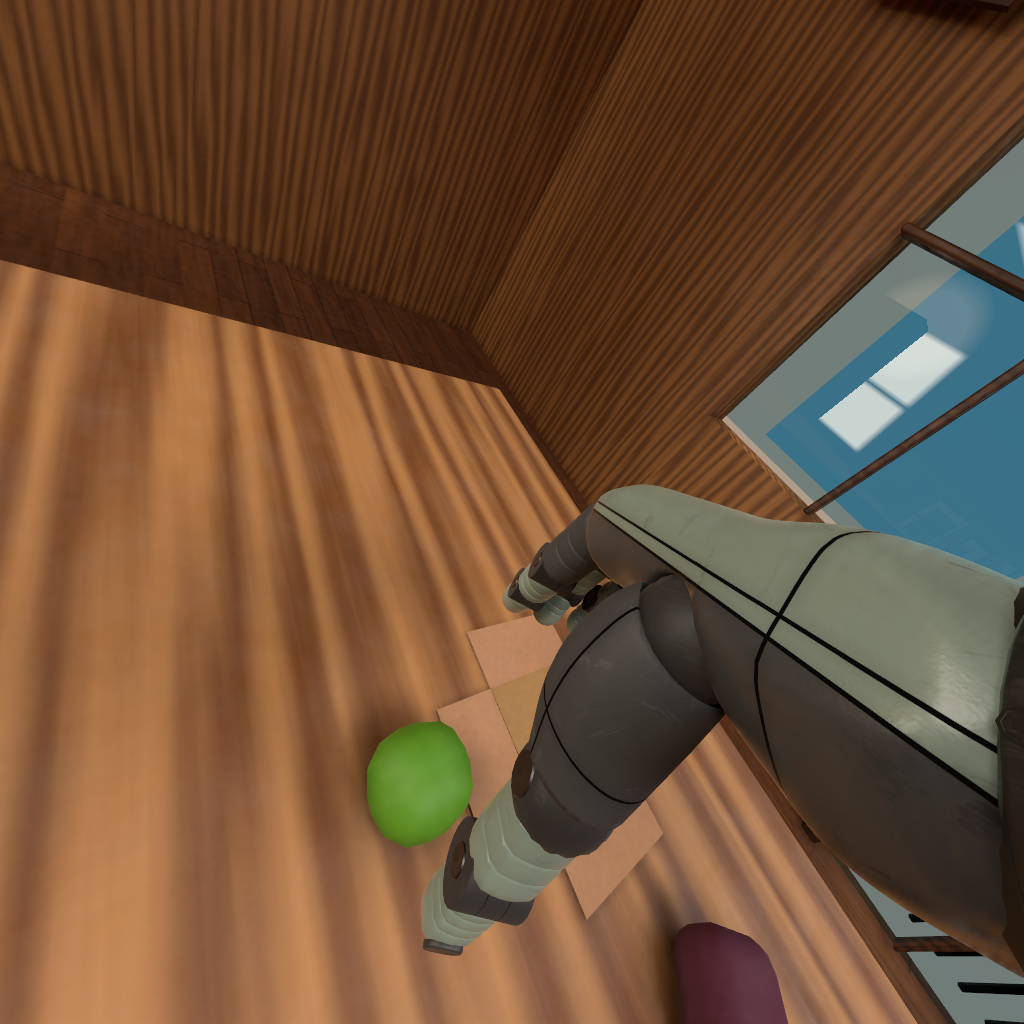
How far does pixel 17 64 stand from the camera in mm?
1577

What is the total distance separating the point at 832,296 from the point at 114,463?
2247 mm

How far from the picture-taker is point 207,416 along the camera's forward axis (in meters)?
0.354

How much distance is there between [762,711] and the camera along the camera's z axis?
2.53 inches

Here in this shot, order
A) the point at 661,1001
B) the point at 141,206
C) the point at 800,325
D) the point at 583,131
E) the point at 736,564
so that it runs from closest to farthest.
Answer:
the point at 736,564 → the point at 661,1001 → the point at 800,325 → the point at 141,206 → the point at 583,131

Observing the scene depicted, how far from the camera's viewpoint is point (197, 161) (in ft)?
6.507

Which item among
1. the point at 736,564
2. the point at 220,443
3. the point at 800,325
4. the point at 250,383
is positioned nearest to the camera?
the point at 736,564

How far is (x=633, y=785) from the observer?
88mm

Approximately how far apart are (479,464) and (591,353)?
2.257m

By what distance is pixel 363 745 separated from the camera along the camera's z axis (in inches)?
10.06

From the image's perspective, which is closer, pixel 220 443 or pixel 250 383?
pixel 220 443

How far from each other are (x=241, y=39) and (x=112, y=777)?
2866mm

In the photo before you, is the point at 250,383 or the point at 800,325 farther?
the point at 800,325

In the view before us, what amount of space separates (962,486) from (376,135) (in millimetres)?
3321

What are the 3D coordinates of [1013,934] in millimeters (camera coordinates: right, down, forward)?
(55, 46, 44)

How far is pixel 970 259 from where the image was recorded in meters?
1.340

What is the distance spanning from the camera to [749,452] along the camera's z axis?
1.916 meters

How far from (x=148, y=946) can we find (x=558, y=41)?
346.8 centimetres

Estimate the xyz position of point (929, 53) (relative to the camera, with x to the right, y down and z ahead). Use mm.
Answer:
(1482, -1627, 1433)

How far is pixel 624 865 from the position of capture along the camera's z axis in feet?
0.954

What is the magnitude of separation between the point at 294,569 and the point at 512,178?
3241 mm

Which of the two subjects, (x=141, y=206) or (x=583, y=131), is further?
(x=583, y=131)

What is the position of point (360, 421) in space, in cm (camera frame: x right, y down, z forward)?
(-17.3, -10.3, 46.1)
